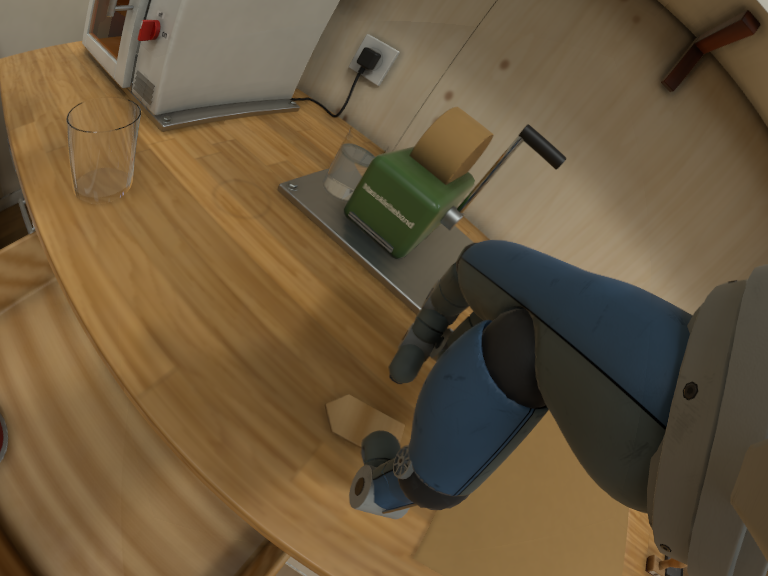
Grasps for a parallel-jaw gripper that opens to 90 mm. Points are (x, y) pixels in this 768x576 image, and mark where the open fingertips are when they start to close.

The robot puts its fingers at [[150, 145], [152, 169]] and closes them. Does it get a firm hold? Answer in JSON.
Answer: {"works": false, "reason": "finger_hits_object"}

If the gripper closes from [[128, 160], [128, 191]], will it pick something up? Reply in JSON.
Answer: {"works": false, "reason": "finger_hits_object"}

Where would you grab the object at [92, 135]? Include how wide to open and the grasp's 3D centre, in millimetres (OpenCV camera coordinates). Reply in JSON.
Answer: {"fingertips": [[59, 156], [140, 152]], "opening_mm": 87, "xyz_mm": [-267, -126, 223]}

